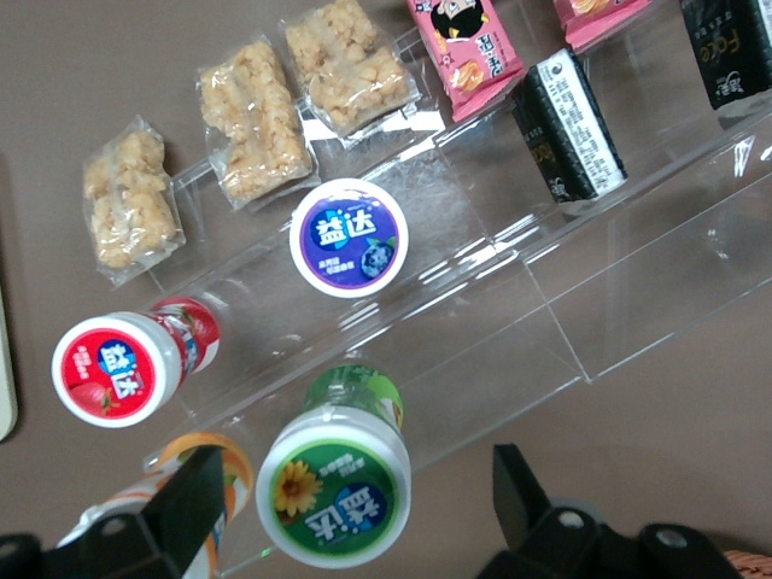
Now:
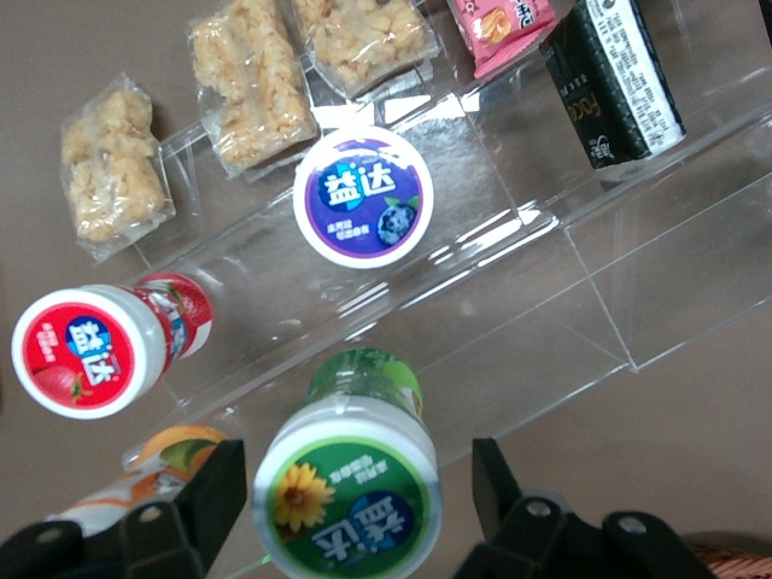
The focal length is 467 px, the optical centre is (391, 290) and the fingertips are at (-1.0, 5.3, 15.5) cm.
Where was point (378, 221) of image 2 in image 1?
[361, 258]
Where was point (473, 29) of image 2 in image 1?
[449, 78]
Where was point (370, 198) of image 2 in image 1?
[355, 239]
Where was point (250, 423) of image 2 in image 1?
[254, 430]
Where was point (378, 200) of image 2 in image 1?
[361, 241]
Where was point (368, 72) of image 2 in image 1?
[357, 116]
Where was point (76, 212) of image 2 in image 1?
[97, 242]
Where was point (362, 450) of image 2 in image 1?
[344, 450]
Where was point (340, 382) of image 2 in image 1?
[331, 394]
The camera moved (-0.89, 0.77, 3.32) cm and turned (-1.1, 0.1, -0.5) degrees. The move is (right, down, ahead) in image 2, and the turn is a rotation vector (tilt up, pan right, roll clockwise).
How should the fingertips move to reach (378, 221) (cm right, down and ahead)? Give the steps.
Match in image 1: (361, 258)
Lens distortion: small
Without the rotation = (361, 258) rotated by (1.1, -0.1, 0.5) degrees = (360, 249)
Disparity in y = 249 - 221 = 28 px
Pixels from centre = 249 - 290 = -41 px
Depth = (focal length · move down - pixels from centre · move ahead) / disparity = (467 · 0.77 - (-41) · 3.32) / 28 = (359.59 - (-136.12)) / 28 = 495.71 / 28 = 17.7 cm
Right of the camera = (x - centre x) · depth / focal length = (378 - 391) · 17.7 / 467 = -0.5 cm
Down from the camera = (y - centre y) · depth / focal length = (221 - 290) · 17.7 / 467 = -2.6 cm
Offset = (right, down, depth) - fingertips = (-0.5, -2.6, 17.7) - (-1.0, 5.3, 15.5) = (0.5, -7.9, 2.2) cm
Between the fingers? no
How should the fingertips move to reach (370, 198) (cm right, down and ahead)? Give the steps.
Match in image 1: (355, 239)
Lens distortion: small
Without the rotation = (355, 239) rotated by (1.1, -0.1, 0.5) degrees = (355, 230)
Disparity in y = 230 - 198 = 32 px
Pixels from centre = 230 - 290 = -60 px
Depth = (focal length · move down - pixels from centre · move ahead) / disparity = (467 · 0.77 - (-60) · 3.32) / 32 = (359.59 - (-199.2)) / 32 = 558.79 / 32 = 17.5 cm
Right of the camera = (x - centre x) · depth / focal length = (370 - 391) · 17.5 / 467 = -0.8 cm
Down from the camera = (y - centre y) · depth / focal length = (198 - 290) · 17.5 / 467 = -3.4 cm
Offset = (right, down, depth) - fingertips = (-0.8, -3.4, 17.5) - (-1.0, 5.3, 15.5) = (0.2, -8.7, 2.0) cm
Between the fingers? no
